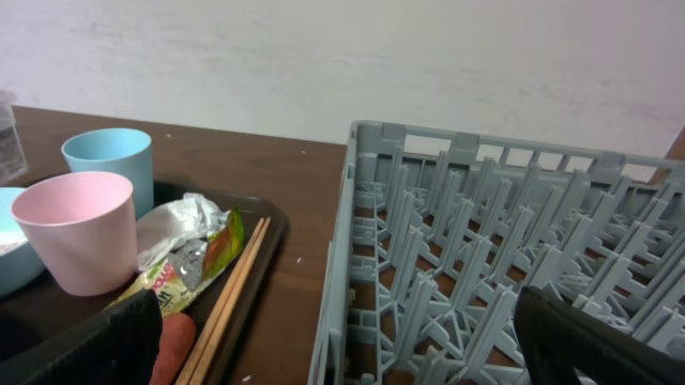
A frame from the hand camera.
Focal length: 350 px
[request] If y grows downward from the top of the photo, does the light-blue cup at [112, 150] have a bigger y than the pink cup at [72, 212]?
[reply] no
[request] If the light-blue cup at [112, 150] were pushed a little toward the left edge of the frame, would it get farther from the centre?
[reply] yes
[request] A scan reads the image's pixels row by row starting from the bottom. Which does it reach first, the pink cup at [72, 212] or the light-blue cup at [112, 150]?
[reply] the pink cup
